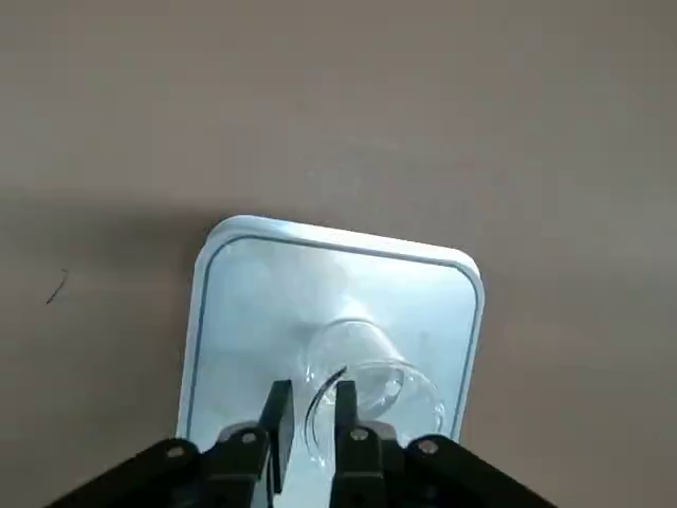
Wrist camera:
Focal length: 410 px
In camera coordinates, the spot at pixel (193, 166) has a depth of 215 mm.
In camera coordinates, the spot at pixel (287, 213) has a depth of 223 mm.
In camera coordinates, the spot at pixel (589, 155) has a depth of 242 mm.
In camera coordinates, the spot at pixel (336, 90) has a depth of 220 mm.
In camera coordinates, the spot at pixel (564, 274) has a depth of 248 mm.
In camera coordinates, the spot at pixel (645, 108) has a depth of 243 mm.
